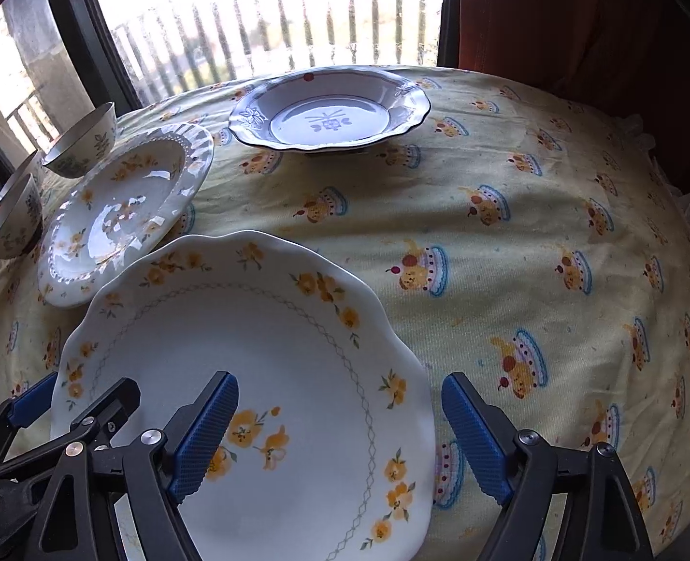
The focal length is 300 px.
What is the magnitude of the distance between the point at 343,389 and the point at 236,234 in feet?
0.310

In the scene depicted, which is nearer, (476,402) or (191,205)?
(476,402)

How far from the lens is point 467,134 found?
24.7cm

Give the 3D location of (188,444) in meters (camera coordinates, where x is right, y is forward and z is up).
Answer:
(-0.044, 0.066, -0.046)

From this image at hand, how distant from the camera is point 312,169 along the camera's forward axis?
225 millimetres

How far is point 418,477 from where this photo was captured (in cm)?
9.1

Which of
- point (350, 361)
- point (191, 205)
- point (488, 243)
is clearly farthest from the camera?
point (191, 205)

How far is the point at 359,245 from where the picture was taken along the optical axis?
0.182m

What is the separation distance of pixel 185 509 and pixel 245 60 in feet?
7.449

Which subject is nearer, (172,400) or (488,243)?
(172,400)

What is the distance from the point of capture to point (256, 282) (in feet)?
0.494

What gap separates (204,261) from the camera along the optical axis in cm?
15.2

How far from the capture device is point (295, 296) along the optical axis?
0.145m

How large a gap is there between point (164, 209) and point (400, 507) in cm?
21.2

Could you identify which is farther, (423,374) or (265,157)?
(265,157)

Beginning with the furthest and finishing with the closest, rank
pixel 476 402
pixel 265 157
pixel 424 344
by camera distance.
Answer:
pixel 265 157 > pixel 424 344 > pixel 476 402

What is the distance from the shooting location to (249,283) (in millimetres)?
152

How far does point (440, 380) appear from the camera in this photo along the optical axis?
141mm

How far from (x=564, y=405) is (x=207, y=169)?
0.277 m

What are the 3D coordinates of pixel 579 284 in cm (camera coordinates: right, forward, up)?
(16.3, 16.0, 0.0)

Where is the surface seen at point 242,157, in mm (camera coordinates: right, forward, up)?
(-92, 243, 112)

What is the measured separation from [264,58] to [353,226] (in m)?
2.076

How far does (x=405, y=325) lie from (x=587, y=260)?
15.6cm
